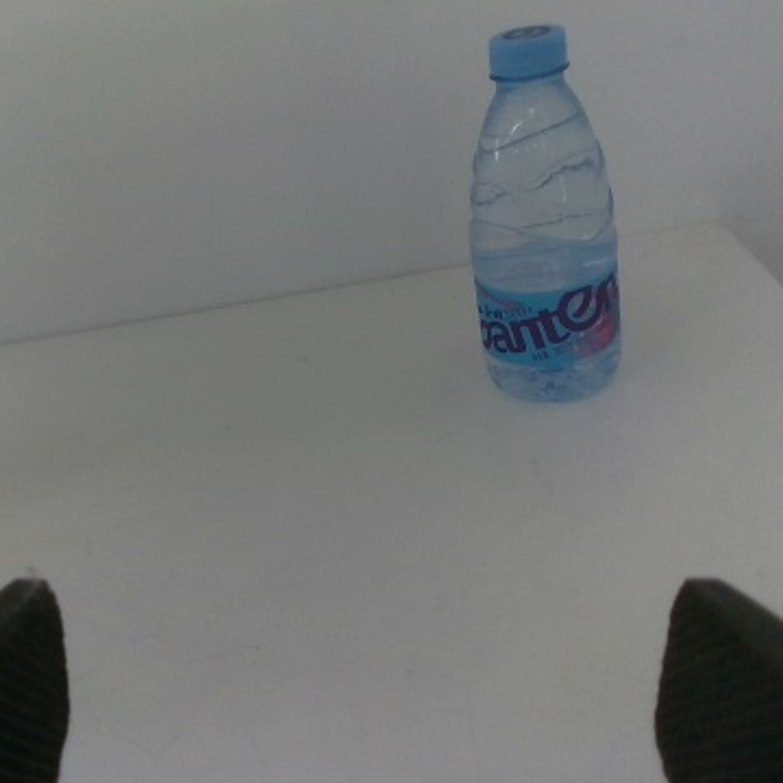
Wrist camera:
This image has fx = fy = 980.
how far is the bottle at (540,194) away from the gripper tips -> I'd put it at 0.341 meters.
